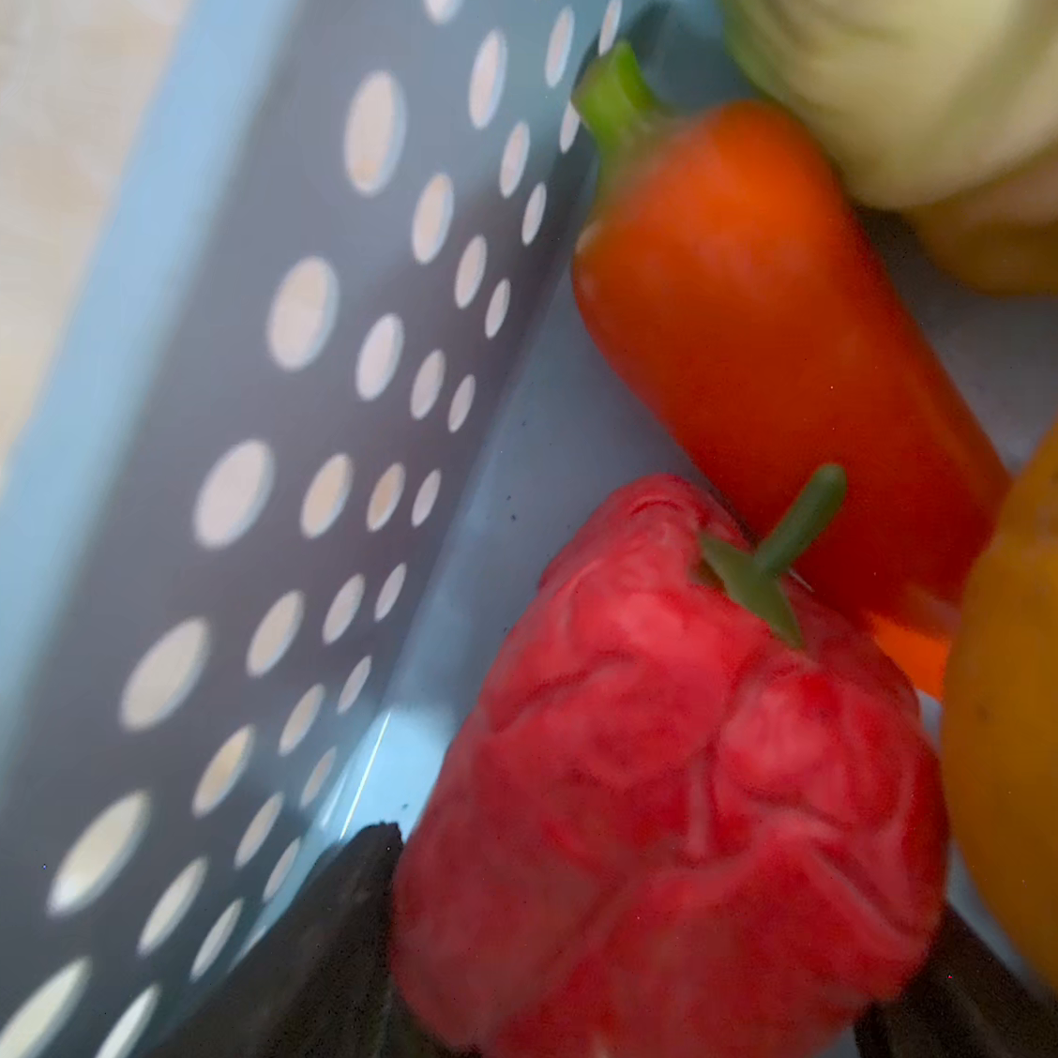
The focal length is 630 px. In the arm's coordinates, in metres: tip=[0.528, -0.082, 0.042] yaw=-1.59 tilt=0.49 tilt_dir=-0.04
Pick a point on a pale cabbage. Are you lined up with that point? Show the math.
Pale cabbage: pixel (1017, 83)
Where the gripper would land: (605, 863)
Gap right in the image ≈ 0.041 m
Gap up in the image ≈ 0.090 m
Image right, in the arm's axes = (cos(yaw), sin(yaw)) = (cos(-1.59), sin(-1.59)) = (-0.019, -1.000)
Image up, in the arm's axes = (-sin(yaw), cos(yaw)) = (1.000, -0.019)
Move = gap right × image right + gap up × image up = 0.041 × (-0.019, -1.000) + 0.090 × (1.000, -0.019) = (0.089, -0.043) m
New position = tip + move = (0.528, -0.082) + (0.089, -0.043) = (0.617, -0.125) m
Distance to move = √(0.089² + (-0.043)²) = 0.099 m
Lined up (within 0.02 m)? 0.099 ≥ 0.02, so no
